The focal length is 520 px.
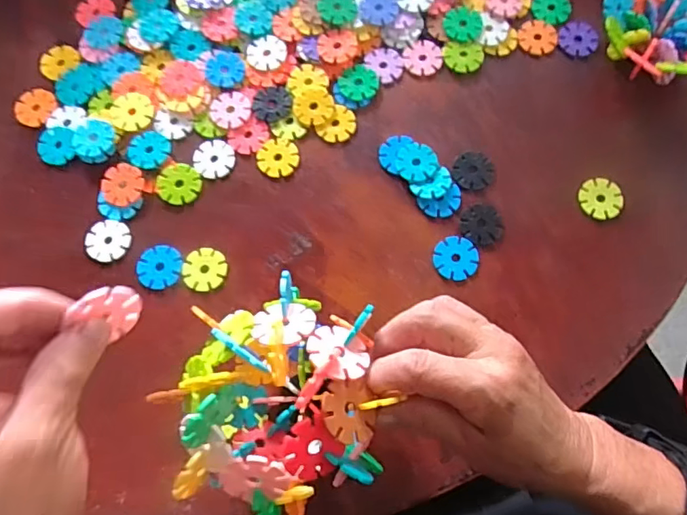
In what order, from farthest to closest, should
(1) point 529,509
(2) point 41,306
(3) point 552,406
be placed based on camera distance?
(1) point 529,509, (3) point 552,406, (2) point 41,306

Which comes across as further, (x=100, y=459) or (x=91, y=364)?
(x=100, y=459)

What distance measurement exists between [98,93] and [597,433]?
434 millimetres

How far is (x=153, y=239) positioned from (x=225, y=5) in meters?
0.201

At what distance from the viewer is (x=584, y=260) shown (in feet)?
1.139

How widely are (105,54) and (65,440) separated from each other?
0.339 metres

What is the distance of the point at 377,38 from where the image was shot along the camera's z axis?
419mm

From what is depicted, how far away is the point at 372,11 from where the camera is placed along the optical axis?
1.374ft

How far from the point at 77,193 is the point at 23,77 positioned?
0.385ft

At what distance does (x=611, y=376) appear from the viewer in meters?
0.328

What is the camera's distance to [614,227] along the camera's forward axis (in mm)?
354

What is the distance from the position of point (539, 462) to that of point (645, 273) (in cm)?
17.8

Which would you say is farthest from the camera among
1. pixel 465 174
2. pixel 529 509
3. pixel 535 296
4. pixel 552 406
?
pixel 465 174

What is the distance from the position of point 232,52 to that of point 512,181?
9.75 inches

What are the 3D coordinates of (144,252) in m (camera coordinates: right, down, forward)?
(-0.143, -0.004, 0.397)

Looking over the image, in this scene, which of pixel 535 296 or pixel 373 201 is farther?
pixel 373 201

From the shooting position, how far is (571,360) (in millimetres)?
331

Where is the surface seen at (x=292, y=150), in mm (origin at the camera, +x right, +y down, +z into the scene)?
(-38, -83, 406)

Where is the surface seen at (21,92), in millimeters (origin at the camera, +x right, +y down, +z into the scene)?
(-256, -133, 447)

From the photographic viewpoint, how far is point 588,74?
391 mm

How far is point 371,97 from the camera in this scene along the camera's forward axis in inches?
16.04

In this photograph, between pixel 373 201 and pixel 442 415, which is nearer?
pixel 442 415

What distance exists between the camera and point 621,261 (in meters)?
0.346
